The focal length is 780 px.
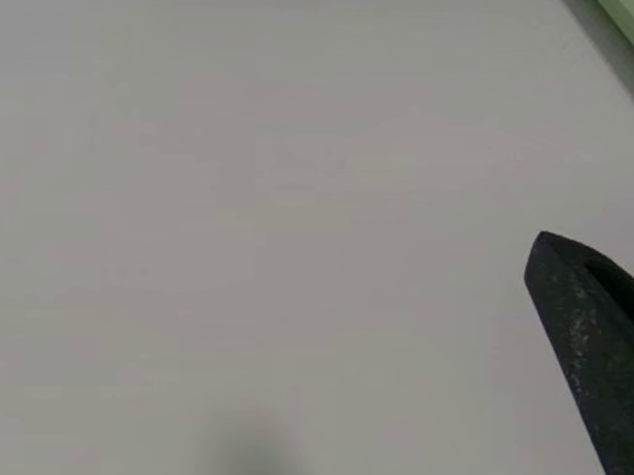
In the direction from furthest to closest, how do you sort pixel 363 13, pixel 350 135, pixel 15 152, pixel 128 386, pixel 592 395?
pixel 363 13, pixel 350 135, pixel 15 152, pixel 128 386, pixel 592 395

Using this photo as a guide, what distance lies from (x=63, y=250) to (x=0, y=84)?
0.103m

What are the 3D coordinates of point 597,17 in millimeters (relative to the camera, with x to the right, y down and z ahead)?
(120, -96, 374)

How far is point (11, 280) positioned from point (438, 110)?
176 millimetres

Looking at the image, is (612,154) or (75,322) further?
(612,154)

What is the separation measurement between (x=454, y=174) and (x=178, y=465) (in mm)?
148

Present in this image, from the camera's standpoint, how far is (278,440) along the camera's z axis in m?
0.206

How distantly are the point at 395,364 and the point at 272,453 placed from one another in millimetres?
46

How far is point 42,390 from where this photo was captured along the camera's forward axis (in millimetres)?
208

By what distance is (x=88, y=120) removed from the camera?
294mm

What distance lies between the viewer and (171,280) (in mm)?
241

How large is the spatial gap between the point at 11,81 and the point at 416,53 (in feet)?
0.560

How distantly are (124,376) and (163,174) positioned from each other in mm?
88

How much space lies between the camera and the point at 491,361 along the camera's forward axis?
23.2 centimetres

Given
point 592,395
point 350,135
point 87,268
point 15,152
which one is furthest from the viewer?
point 350,135

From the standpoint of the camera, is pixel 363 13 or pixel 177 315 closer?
pixel 177 315

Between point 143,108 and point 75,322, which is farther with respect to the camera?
point 143,108

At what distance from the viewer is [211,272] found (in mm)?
245

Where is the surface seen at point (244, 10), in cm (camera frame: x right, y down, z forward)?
(-3.4, -10.4, 36.0)

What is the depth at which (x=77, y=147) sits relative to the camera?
0.283m

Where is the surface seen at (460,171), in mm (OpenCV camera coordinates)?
(49, -23, 292)

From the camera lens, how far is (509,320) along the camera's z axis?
0.799 ft

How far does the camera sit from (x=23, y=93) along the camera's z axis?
304 mm
